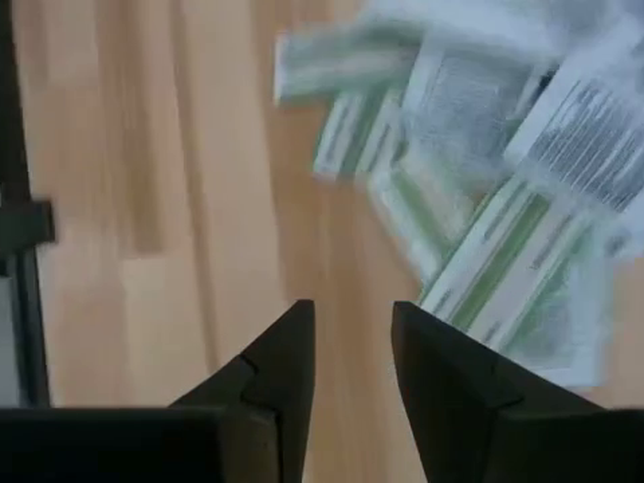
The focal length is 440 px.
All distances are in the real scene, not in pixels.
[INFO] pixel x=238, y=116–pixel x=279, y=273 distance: 77 mm
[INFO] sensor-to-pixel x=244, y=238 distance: 204 mm
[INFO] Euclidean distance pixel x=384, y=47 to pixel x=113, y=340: 194 mm
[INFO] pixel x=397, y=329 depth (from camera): 99 mm
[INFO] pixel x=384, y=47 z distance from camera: 181 mm
